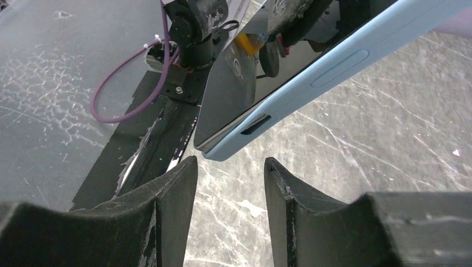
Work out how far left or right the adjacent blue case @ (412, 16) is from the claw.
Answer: 4.5cm to the right, roughly.
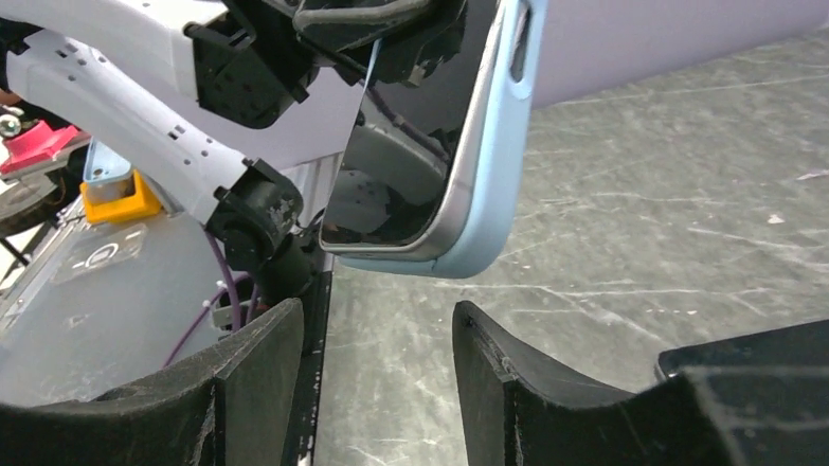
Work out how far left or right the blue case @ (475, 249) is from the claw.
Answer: 2.4cm to the right, roughly.
